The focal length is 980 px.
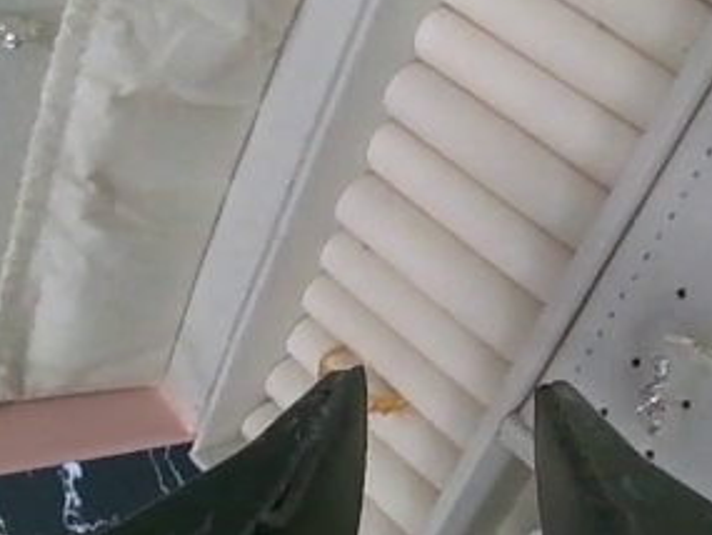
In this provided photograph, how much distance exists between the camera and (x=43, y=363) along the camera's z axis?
236 mm

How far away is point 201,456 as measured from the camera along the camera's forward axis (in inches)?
9.73

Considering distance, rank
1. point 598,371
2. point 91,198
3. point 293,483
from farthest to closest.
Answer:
1. point 91,198
2. point 598,371
3. point 293,483

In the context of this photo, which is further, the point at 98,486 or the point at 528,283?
the point at 98,486

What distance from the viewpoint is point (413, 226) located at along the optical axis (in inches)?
8.47

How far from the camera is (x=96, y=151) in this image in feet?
0.667

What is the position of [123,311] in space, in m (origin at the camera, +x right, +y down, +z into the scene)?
(-0.054, 0.010, 0.237)

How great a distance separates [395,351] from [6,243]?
8.7 centimetres

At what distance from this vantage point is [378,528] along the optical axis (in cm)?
23.2

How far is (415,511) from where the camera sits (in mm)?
225

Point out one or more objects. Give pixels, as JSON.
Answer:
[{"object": "ring rolls", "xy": [530, 86]}]

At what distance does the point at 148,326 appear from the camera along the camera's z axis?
24.6 centimetres

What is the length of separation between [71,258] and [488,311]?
0.297 ft

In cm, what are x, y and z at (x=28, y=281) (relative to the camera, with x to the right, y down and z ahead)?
(-7.0, 0.3, 21.9)

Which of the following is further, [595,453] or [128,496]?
[128,496]

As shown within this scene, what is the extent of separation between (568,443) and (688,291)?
70 mm

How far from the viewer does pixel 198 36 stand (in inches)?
7.77
